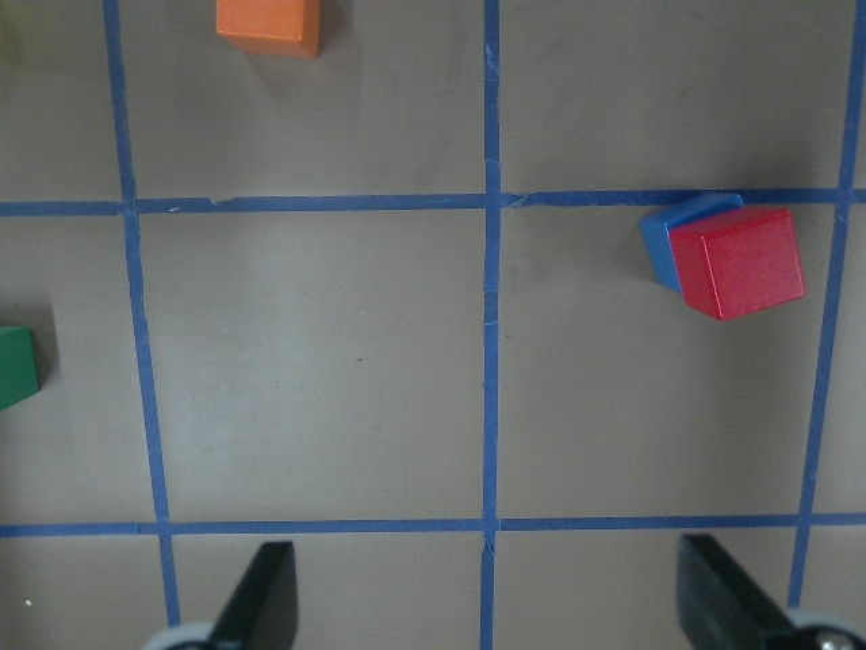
[INFO] distance from fingertips to the red block near (738, 256): 25.1 cm
[INFO] end effector line-up move for the blue block near (656, 226): 12.6 cm right; 9.8 cm up
[INFO] measured depth of the blue block near (656, 226): 39.5 cm
